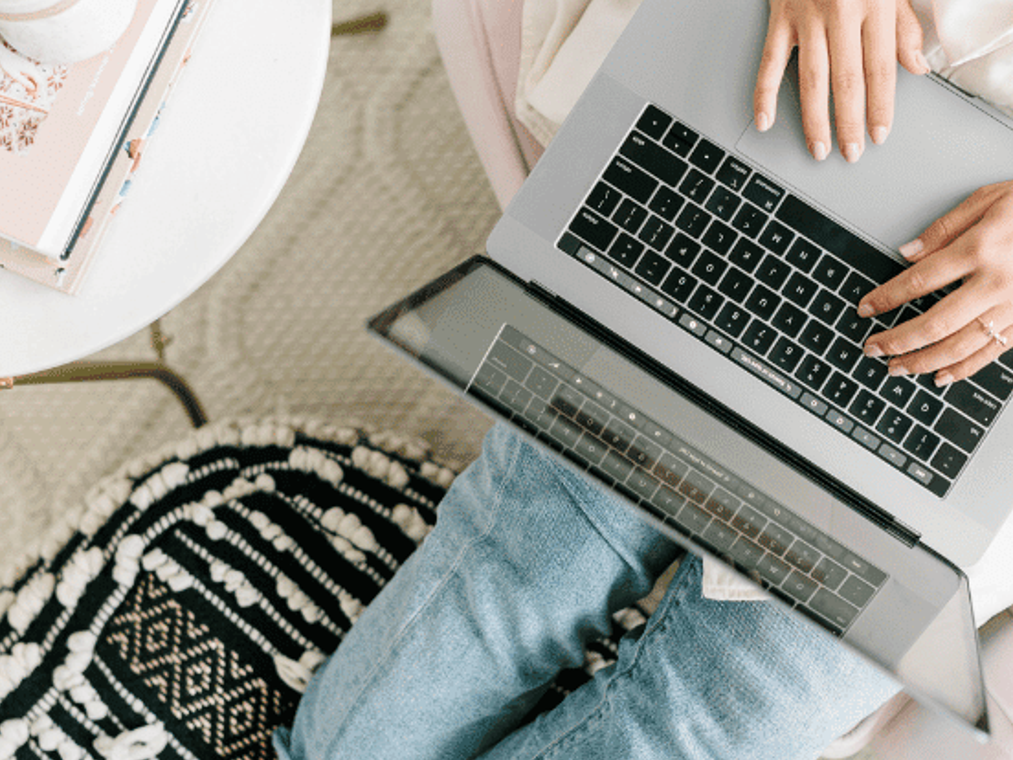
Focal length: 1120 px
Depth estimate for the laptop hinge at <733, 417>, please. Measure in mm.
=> It's 627 millimetres away.
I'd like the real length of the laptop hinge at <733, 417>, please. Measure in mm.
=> About 260 millimetres.
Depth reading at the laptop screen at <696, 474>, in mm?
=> 615 millimetres.
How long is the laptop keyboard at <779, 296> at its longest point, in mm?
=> around 257 millimetres
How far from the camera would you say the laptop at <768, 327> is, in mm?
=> Its depth is about 622 millimetres.
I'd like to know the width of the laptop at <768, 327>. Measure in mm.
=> Around 302 millimetres, I'd say.
